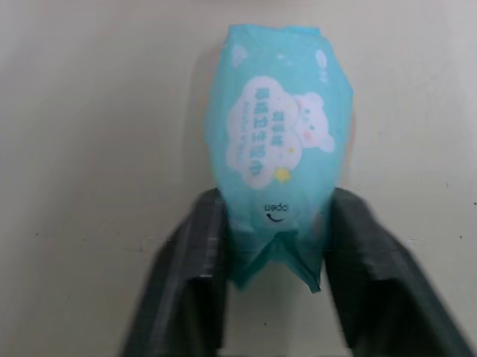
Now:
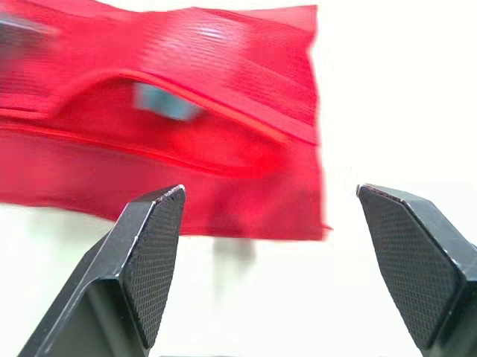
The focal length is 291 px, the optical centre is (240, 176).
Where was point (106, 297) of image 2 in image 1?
on the gripper
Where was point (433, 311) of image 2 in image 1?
on the gripper
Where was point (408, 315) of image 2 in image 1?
on the gripper
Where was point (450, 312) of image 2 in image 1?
on the gripper
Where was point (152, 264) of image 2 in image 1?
on the gripper
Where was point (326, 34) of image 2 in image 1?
out of view
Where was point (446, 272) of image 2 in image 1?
on the gripper
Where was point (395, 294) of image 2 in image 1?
on the gripper
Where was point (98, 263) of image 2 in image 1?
on the gripper
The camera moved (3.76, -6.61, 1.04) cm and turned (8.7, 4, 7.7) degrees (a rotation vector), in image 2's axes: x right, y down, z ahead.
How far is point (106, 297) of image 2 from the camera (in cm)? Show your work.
Match in image 1: it moves with the camera, so can't triangulate
Estimated depth ≈ 5.7 cm
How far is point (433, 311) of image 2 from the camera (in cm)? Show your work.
Match in image 1: it moves with the camera, so can't triangulate
Estimated depth ≈ 6.4 cm
